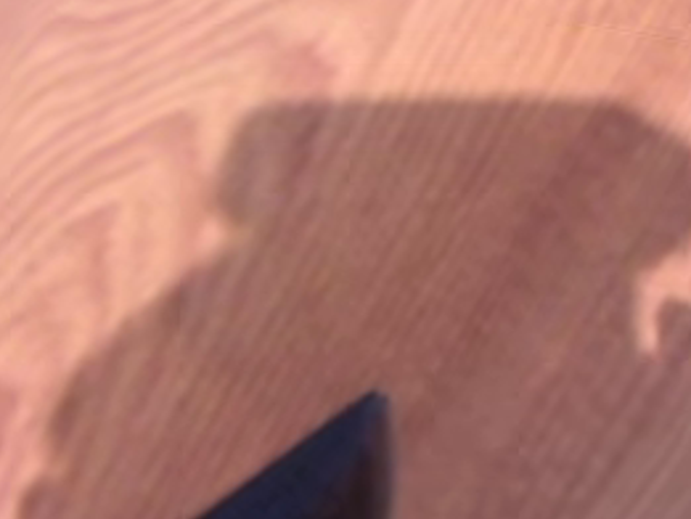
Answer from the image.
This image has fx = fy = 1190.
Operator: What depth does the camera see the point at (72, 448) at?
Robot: 0.246 meters
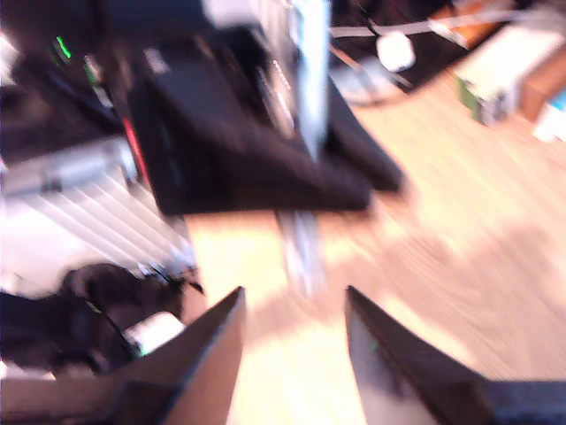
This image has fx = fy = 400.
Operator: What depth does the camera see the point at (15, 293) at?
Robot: 0.394 meters
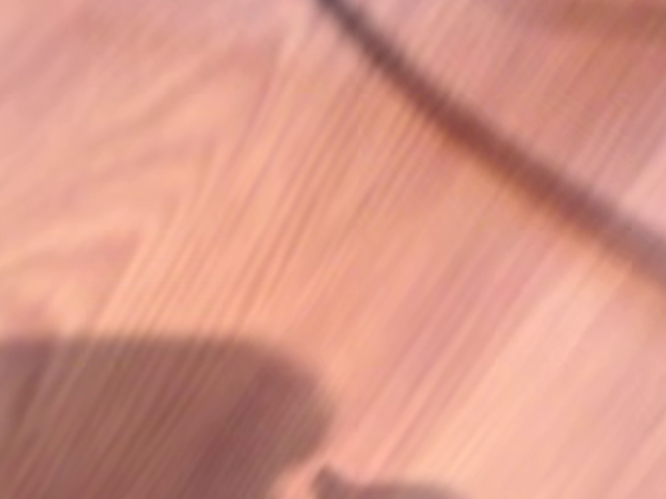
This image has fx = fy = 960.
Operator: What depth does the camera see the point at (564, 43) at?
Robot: 0.334 meters
